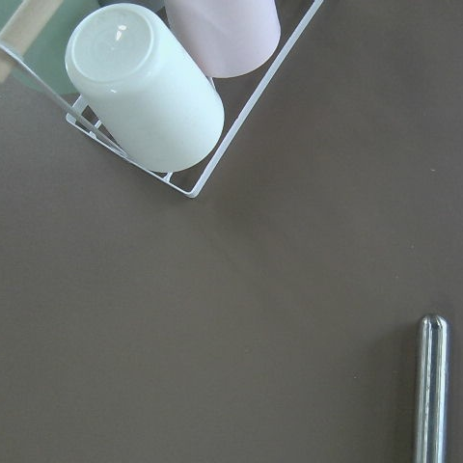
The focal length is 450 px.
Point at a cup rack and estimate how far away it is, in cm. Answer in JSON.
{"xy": [78, 116], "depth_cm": 28.6}
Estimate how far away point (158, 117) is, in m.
0.25
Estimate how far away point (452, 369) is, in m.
0.35
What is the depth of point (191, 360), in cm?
36.2
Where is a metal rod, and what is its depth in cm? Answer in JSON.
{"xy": [434, 337], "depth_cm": 34.0}
